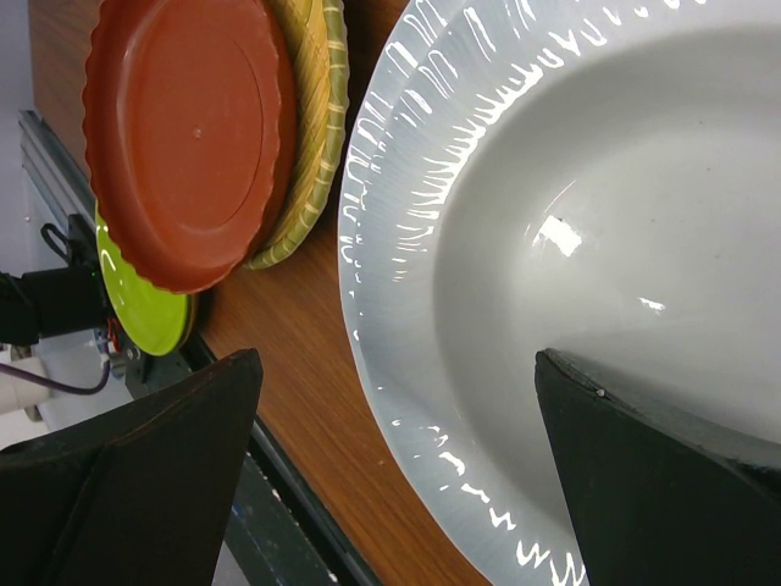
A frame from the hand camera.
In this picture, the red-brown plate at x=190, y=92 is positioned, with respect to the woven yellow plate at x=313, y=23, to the left.
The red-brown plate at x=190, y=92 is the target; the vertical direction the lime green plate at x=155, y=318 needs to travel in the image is up.
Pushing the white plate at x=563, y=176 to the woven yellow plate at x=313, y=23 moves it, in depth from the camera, farther
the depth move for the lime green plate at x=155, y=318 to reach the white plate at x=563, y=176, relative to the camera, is closer
